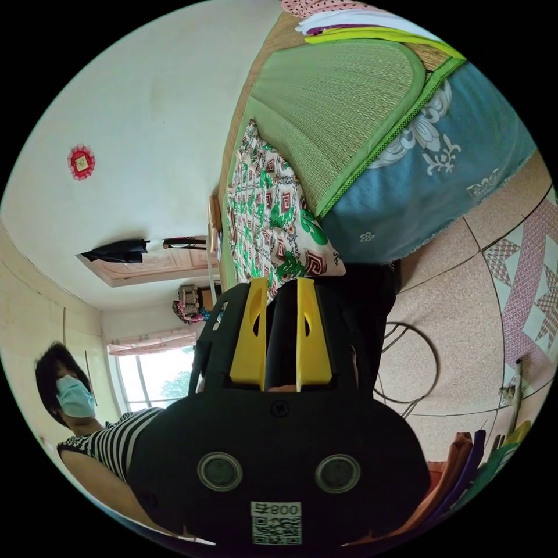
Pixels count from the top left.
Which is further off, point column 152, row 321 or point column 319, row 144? point column 152, row 321
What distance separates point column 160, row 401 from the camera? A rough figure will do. approx. 227 cm
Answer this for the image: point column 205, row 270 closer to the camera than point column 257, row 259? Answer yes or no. no
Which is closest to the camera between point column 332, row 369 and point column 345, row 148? point column 332, row 369
